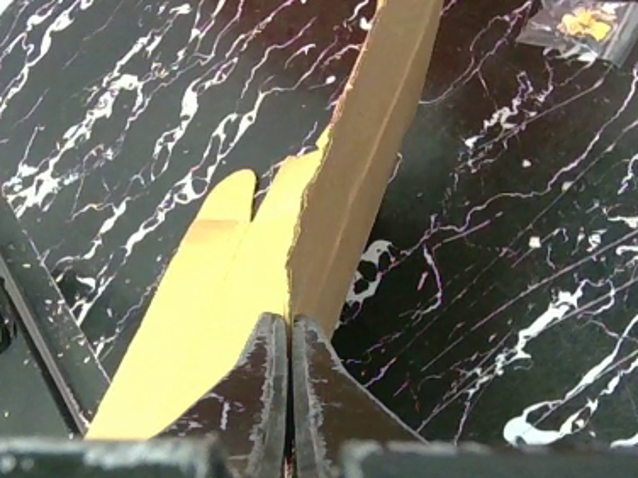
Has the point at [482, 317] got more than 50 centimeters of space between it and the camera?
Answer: No
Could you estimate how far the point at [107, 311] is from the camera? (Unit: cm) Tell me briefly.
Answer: I'd estimate 48.0 centimeters.
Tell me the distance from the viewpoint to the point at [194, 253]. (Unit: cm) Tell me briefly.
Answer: Maybe 45.4 centimeters.
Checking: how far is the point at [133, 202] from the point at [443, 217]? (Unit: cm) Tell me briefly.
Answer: Approximately 24.6 centimeters.
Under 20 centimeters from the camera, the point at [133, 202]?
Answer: No
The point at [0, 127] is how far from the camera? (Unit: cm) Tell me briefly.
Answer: Estimated at 62.4 centimeters.
